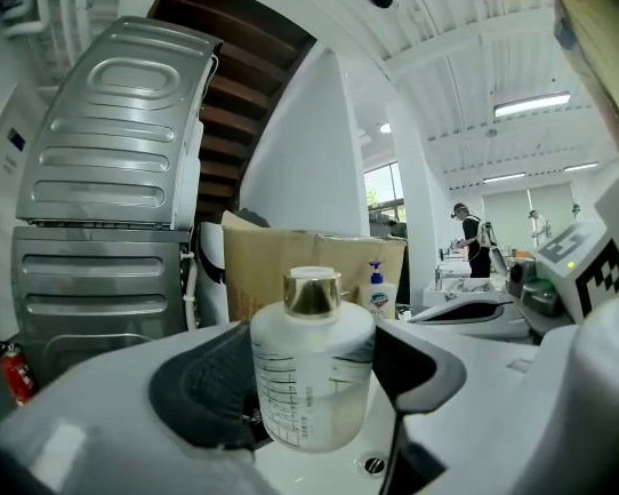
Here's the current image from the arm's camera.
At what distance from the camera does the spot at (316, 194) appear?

110.4 cm

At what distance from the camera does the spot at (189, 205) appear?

44.3 cm

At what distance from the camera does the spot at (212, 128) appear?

126.3 cm

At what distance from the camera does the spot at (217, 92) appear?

98.3 cm

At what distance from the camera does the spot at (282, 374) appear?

6.3 cm

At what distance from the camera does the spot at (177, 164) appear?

37.5 cm

